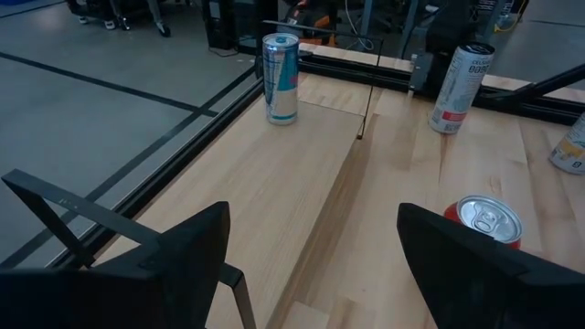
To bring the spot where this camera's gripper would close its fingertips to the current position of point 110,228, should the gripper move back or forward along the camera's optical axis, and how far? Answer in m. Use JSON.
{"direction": "forward", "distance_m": 0.076}

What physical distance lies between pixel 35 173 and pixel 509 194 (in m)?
2.31

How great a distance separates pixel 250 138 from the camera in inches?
18.63

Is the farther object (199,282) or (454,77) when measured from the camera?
(454,77)

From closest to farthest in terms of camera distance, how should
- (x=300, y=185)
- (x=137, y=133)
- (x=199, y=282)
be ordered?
(x=199, y=282) < (x=300, y=185) < (x=137, y=133)

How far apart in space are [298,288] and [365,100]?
454 millimetres

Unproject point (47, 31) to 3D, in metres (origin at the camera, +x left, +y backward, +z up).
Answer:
(3.018, -3.588, 1.667)

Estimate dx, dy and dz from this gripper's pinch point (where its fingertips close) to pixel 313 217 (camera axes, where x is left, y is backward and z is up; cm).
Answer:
(-1.3, -25.0, -4.2)

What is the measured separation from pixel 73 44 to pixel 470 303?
4.35 meters

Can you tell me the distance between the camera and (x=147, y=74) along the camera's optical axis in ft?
9.10

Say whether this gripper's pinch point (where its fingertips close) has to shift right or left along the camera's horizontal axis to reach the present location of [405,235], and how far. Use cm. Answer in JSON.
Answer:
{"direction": "right", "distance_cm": 2.9}

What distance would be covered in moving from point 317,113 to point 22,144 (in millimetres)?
2373

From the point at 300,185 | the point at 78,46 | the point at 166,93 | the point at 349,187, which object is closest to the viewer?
the point at 300,185

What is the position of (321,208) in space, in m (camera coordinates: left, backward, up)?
(-0.034, -0.371, -0.052)

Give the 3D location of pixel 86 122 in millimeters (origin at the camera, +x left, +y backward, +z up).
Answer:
(1547, -2179, 339)

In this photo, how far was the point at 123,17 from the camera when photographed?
3.58m

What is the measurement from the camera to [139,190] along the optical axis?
43.0 cm

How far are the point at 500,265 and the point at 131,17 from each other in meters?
4.66

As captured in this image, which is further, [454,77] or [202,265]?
[454,77]

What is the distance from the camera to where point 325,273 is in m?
0.36

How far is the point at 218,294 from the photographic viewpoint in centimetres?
28.9

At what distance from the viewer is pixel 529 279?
0.190ft

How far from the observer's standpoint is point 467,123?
23.36 inches

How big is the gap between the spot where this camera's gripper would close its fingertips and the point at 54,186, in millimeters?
205

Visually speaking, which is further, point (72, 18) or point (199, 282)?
point (72, 18)

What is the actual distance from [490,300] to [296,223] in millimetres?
293

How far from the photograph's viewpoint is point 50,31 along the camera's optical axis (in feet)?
11.78
